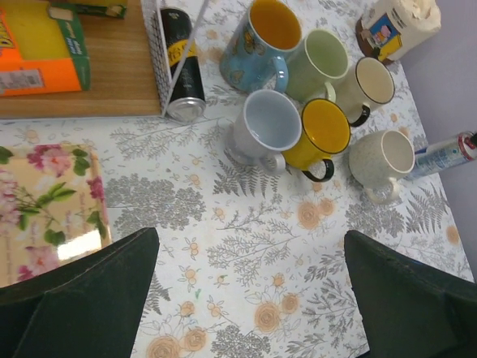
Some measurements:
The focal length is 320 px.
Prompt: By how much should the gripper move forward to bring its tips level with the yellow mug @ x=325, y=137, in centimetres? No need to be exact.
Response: 32 cm

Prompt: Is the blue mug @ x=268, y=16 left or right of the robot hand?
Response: Right

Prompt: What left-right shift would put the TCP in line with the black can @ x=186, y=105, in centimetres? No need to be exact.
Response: Left 9 cm

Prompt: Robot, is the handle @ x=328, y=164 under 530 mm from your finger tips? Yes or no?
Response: Yes

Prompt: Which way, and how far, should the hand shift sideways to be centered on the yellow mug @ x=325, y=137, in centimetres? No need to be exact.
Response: Right 12 cm

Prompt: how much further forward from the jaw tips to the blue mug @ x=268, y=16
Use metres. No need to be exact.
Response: 0.40 m

